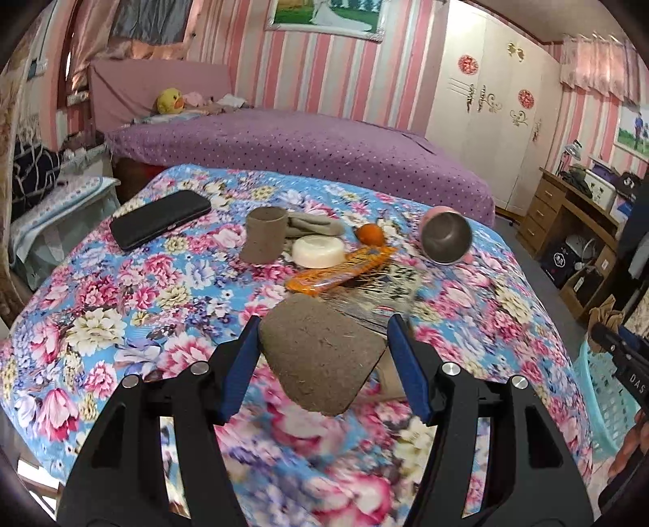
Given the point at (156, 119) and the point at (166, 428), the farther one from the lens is the point at (156, 119).
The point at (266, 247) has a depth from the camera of 26.3cm.
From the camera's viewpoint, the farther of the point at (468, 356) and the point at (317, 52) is the point at (317, 52).
